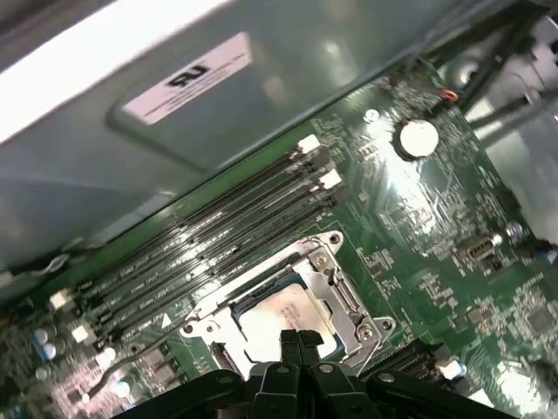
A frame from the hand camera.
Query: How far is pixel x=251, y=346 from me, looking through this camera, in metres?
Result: 0.184
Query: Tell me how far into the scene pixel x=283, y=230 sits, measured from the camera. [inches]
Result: 7.4
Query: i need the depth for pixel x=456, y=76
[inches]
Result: 8.0
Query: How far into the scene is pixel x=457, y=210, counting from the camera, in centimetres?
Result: 18.9
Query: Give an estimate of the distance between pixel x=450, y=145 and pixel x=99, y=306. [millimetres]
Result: 209
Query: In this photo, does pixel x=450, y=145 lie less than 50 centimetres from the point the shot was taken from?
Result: Yes
